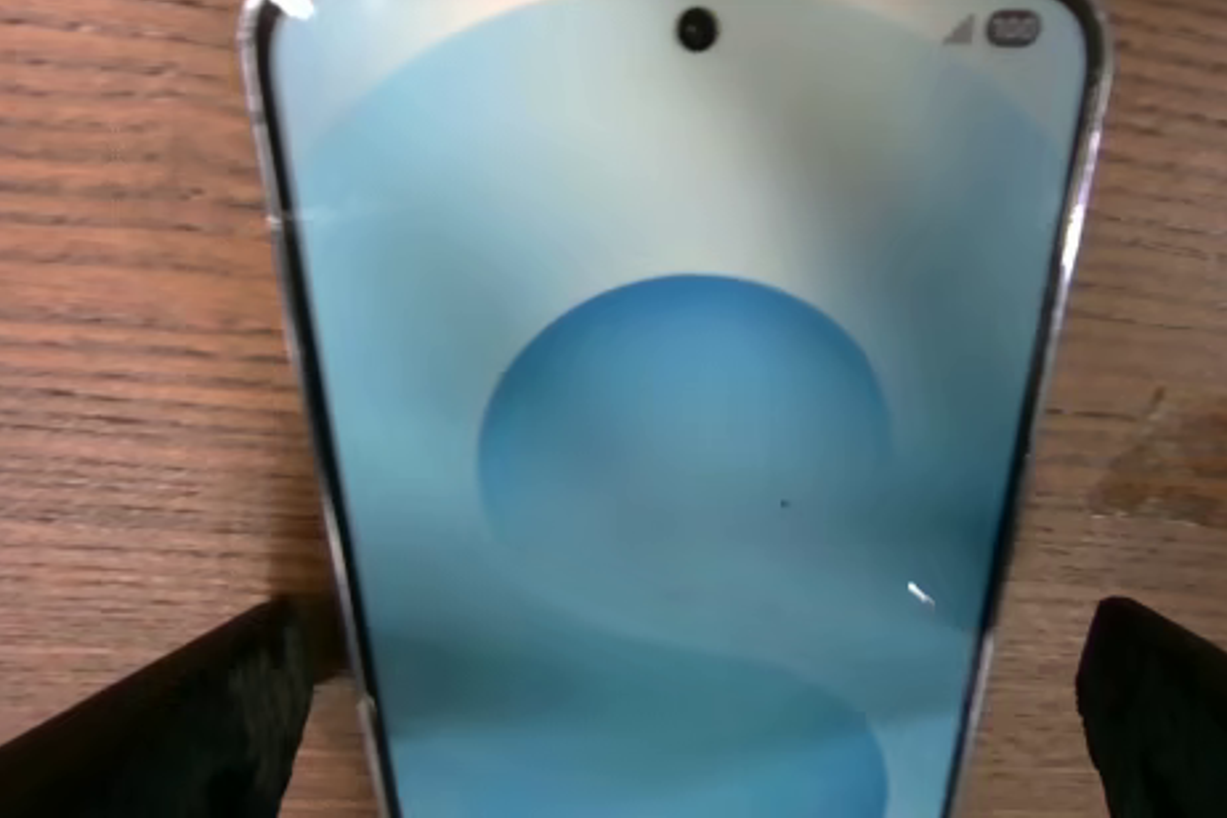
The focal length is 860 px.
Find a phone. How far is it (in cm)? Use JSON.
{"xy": [675, 184], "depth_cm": 7.9}
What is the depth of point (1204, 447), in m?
0.103
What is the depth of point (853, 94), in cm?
7.8
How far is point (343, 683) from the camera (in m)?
0.102
